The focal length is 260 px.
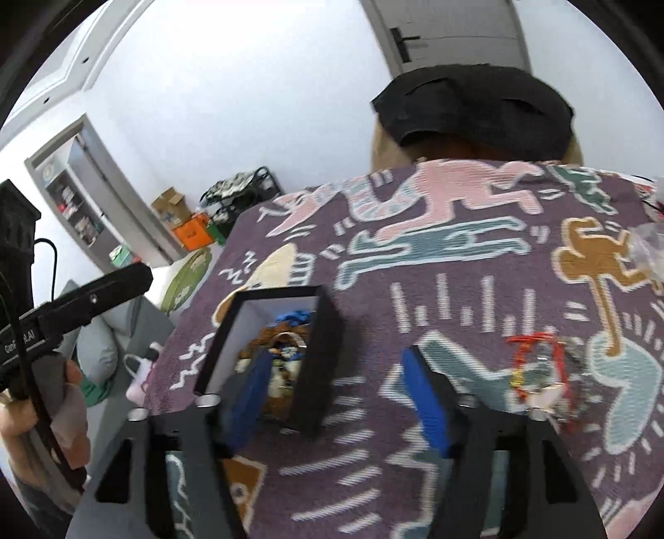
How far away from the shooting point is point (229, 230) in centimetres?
206.4

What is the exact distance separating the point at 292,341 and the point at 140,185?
113.27 inches

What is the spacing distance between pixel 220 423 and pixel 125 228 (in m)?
3.268

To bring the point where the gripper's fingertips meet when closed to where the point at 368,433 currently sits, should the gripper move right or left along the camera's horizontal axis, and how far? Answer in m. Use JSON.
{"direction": "right", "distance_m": 0.024}

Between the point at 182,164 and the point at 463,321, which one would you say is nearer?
the point at 463,321

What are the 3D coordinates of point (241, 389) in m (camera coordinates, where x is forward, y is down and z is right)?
(0.085, 0.038, -0.035)

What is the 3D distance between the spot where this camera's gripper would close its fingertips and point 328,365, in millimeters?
86

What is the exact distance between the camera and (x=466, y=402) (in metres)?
0.074

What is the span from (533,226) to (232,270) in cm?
44.1

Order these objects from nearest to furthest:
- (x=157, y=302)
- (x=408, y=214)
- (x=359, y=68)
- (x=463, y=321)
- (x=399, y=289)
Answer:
(x=463, y=321) → (x=399, y=289) → (x=408, y=214) → (x=359, y=68) → (x=157, y=302)

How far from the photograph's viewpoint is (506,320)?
189 mm

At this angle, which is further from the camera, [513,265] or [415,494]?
[513,265]

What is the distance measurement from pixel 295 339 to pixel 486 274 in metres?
0.198

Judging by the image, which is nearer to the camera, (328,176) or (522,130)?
(522,130)

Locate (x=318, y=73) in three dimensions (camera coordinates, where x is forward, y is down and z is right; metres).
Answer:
(1.126, -1.256, -0.107)

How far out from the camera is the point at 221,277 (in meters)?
0.392

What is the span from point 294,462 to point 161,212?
2702mm

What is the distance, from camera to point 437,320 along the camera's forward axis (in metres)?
0.218

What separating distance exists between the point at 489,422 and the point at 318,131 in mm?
1746

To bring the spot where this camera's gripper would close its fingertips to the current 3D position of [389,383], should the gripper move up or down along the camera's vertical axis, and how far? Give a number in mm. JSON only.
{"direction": "down", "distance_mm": 44}

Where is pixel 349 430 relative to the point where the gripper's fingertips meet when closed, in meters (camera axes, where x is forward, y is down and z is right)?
(0.053, 0.080, 0.010)

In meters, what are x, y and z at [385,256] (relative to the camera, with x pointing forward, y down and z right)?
(0.293, -0.035, 0.058)

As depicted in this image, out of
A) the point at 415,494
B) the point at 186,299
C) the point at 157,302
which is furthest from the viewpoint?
the point at 157,302

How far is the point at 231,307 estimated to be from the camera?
24.6 centimetres

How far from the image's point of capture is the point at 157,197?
207.7 cm

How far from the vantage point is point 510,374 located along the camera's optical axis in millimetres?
160

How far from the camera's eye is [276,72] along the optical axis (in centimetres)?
113.5
